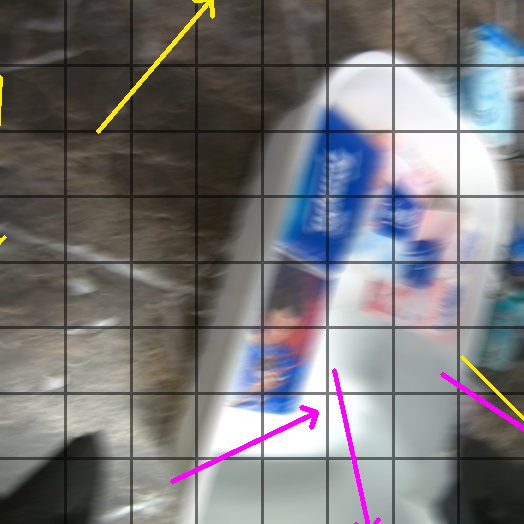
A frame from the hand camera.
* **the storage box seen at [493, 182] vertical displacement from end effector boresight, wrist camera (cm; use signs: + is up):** 3.1
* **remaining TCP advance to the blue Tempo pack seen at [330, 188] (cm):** 11.1
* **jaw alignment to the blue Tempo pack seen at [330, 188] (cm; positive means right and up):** [2.2, 3.8]
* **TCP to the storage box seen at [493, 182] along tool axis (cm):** 14.4
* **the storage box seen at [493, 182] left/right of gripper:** right
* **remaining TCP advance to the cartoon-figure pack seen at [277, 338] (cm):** 7.7
